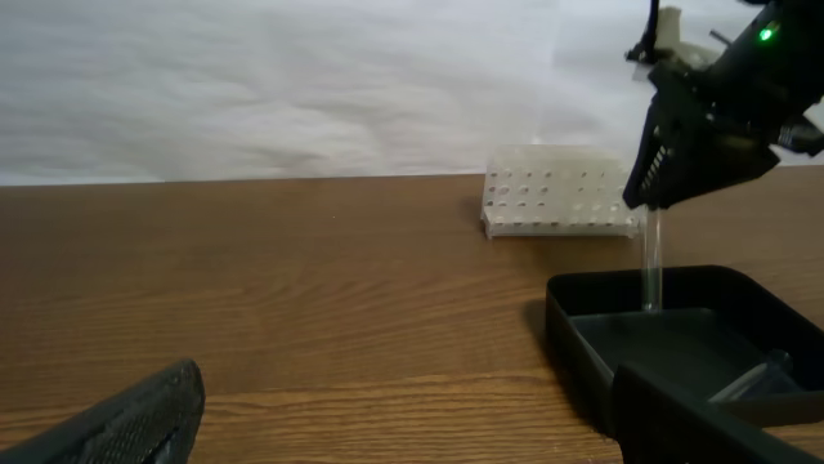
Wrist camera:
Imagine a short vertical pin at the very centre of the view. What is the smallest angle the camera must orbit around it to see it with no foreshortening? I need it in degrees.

30°

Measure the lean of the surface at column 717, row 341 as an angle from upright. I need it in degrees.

89°

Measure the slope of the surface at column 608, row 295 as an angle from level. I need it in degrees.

85°

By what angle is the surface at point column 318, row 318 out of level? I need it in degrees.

0°

